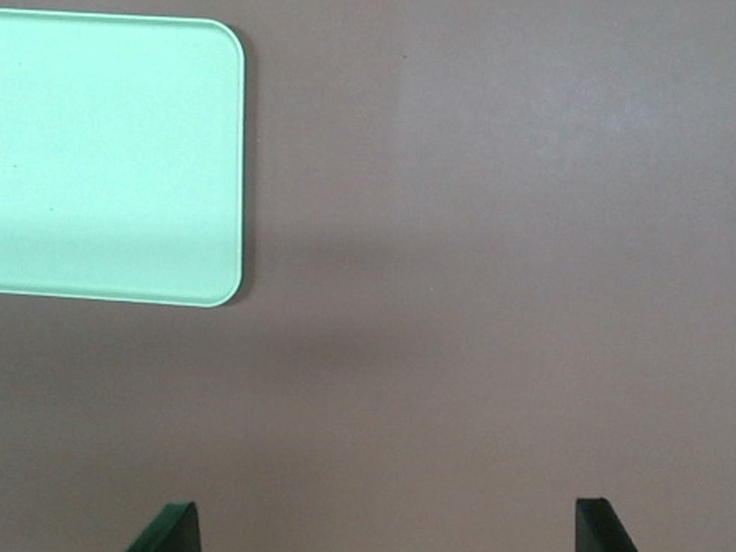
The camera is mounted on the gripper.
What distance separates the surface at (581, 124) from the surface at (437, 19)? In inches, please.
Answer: 6.3
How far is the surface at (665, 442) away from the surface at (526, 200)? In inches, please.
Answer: 10.9
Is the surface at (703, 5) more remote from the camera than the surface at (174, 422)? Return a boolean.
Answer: false
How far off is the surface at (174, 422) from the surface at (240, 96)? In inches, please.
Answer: 13.1
